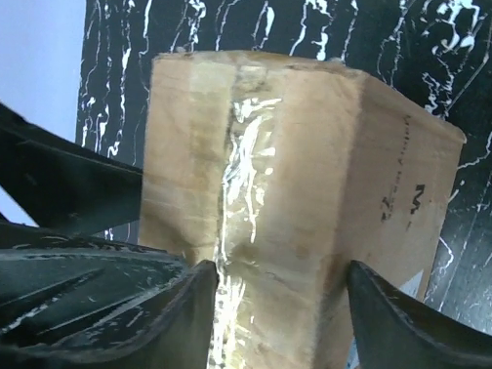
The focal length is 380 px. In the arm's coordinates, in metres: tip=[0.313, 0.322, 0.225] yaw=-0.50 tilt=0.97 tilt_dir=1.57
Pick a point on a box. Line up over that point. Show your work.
Box: at (294, 149)
Going straight down, the gripper lands at: (283, 271)
Error right in the image ≈ 0.012 m
Error up in the image ≈ 0.045 m
Image right, in the arm's axes = (cos(yaw), sin(yaw)) = (cos(-0.50), sin(-0.50)) = (0.878, -0.479)
Image up, in the arm's axes = (-sin(yaw), cos(yaw)) = (0.479, 0.878)
Move = error right * image right + error up * image up = 0.012 * (0.878, -0.479) + 0.045 * (0.479, 0.878) = (0.032, 0.034) m
Goal = tip + move = (0.313, 0.322) + (0.032, 0.034) = (0.345, 0.356) m
Length of the move = sqrt(0.032^2 + 0.034^2) = 0.047 m
Already lined up (within 0.02 m)? 0.047 >= 0.02, so no
